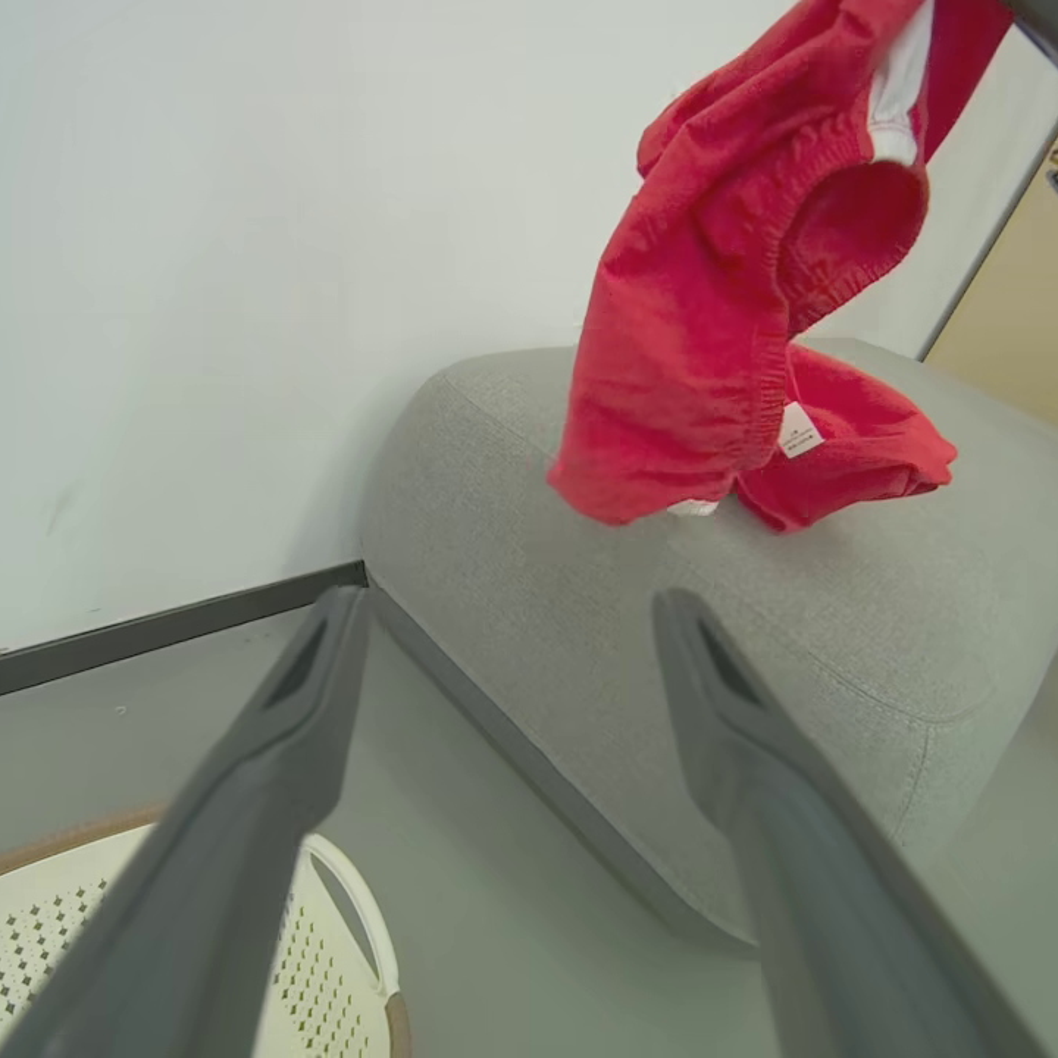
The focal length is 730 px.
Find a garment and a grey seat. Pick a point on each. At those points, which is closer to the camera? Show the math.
Garment: at (778, 207), depth: about 28.7 cm
Grey seat: at (901, 607), depth: about 48.7 cm
Comparison: 28.7 < 48.7
Closer: garment
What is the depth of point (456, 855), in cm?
61.8
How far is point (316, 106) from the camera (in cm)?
51.2
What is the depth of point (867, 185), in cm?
29.7
